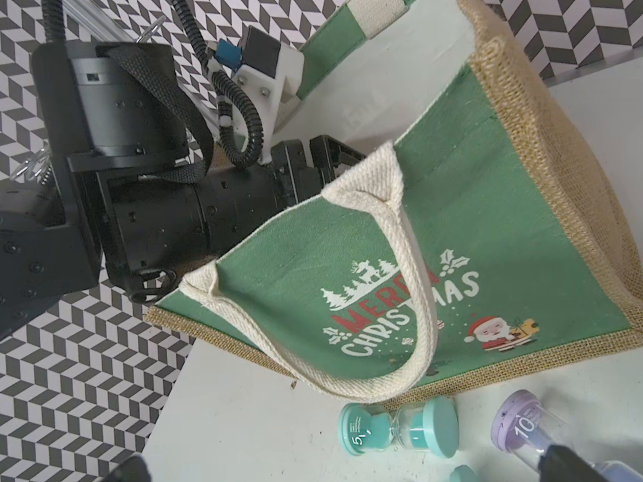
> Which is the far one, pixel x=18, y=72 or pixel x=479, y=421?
Pixel x=18, y=72, I'd say.
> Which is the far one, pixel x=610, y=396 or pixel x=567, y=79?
Pixel x=567, y=79, I'd say.
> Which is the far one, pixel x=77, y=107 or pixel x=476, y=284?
Pixel x=476, y=284, I'd say.
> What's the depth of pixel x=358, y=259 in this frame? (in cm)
21.6 centimeters, roughly.
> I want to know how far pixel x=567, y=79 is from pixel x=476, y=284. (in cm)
It comes to 34.5 centimeters.
